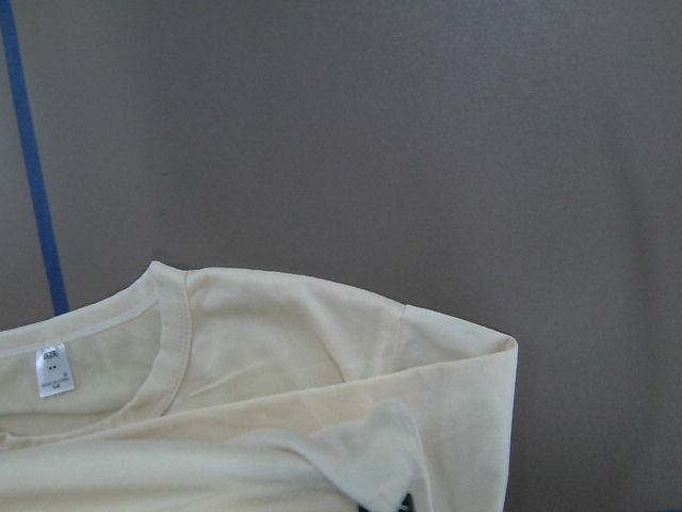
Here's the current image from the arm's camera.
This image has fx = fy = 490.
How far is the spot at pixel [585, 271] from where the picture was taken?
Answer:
approx. 22.4 centimetres
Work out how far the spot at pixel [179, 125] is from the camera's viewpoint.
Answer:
approx. 26.3 centimetres
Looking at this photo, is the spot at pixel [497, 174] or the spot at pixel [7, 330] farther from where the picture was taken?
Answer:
the spot at pixel [7, 330]
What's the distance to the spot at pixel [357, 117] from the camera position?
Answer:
approx. 24.3 centimetres
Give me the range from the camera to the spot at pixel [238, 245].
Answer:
approx. 25.8 centimetres
